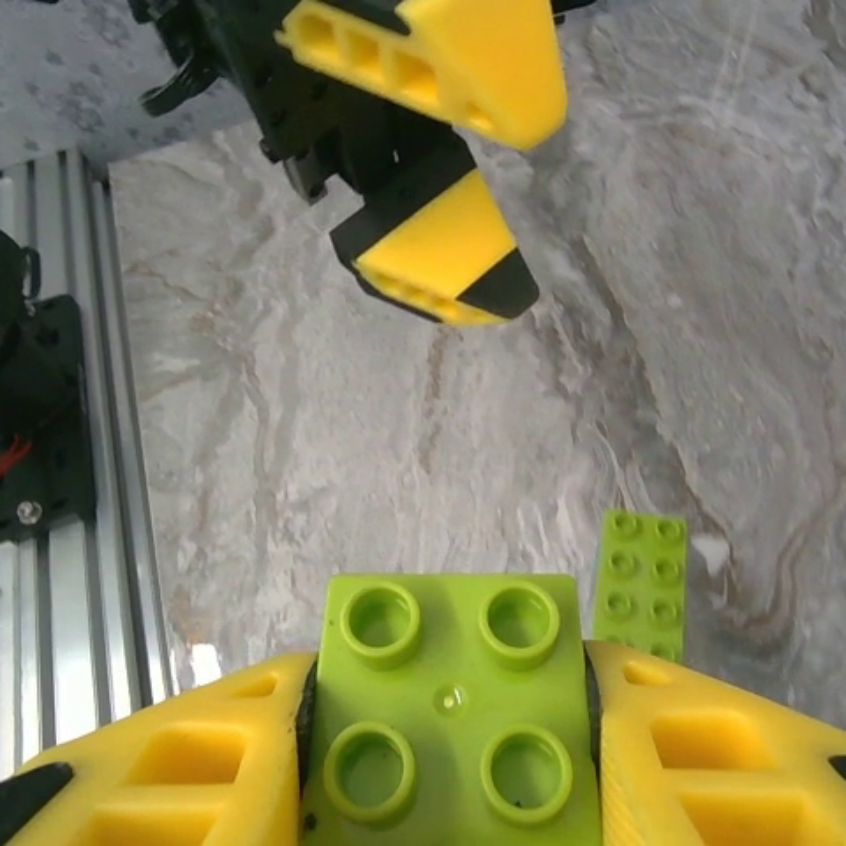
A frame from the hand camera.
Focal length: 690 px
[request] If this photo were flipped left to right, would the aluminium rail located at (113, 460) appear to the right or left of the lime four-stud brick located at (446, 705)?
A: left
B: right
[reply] B
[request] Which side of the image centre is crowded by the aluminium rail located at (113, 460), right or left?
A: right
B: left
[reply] B
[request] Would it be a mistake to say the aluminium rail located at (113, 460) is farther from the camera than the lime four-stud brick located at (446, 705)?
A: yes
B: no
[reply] B
